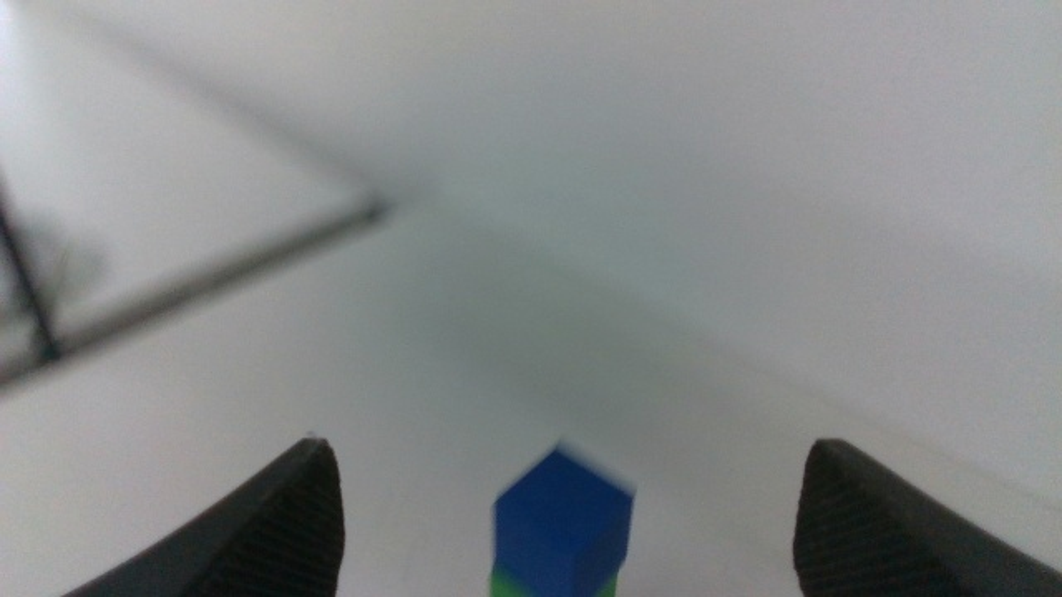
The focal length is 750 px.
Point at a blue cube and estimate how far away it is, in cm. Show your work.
Location: (565, 523)
Opposite edges: (495, 519), (629, 526)
Apparent span = √((629 - 495)² + (526 - 519)²) = 134 px
Physical span ≈ 6.5 cm
Distance = focal length · physical span / apparent span = 750 · 6.5 / 134 = 36.4 cm
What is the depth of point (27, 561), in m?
0.496
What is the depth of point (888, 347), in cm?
56.1
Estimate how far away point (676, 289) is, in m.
0.686
